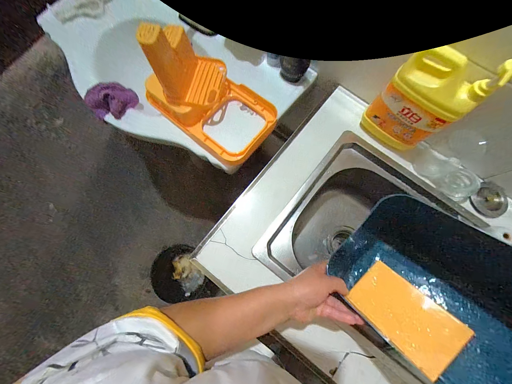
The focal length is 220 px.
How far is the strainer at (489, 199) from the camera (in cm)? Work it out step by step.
Opposite edges: (477, 190), (506, 211)
True span ≈ 8.7 cm
Span in the image = √((506 − 477)² + (211 − 190)²) = 36 px
Depth = focal length × true span / span in the image = 220 × 8.7 / 36 = 53.2 cm
